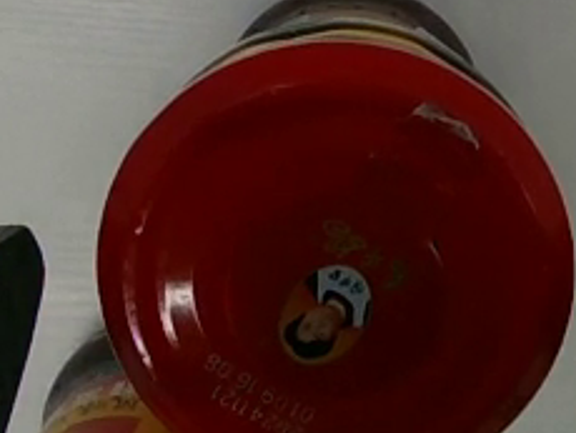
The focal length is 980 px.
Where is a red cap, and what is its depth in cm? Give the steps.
Pixel: (336, 269)
Endpoints: (98, 266), (572, 266)
Size in pixels = 572 - 98 = 474 px
True size: about 6.4 cm
Depth = focal length * true size / size in pixels = 980 * 6.4 / 474 = 13.2 cm
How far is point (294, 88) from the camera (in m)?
0.124
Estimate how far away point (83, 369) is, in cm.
26.2
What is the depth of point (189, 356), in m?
0.133
